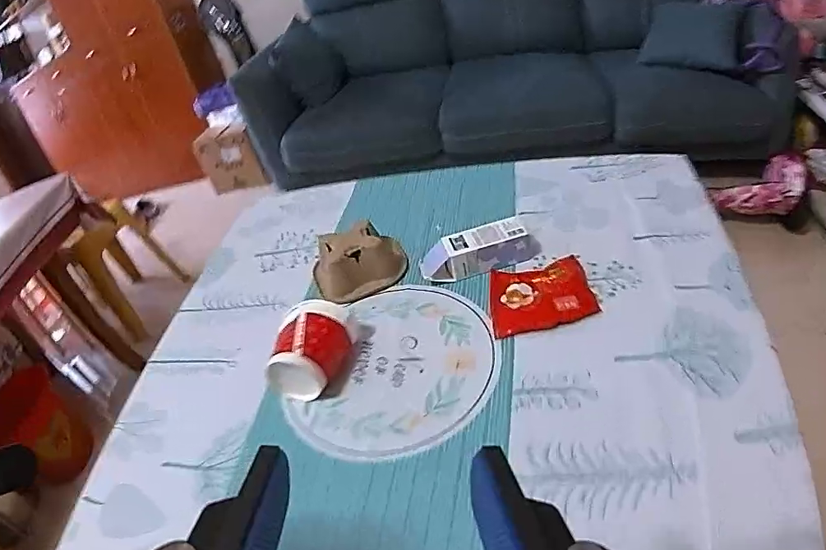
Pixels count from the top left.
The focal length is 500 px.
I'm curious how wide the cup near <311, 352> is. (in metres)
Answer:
0.065 m
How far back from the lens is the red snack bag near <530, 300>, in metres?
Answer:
0.443 m
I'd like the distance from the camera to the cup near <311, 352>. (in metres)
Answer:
0.420 m
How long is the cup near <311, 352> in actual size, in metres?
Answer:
0.093 m
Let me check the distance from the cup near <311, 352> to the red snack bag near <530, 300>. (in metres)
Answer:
0.202 m
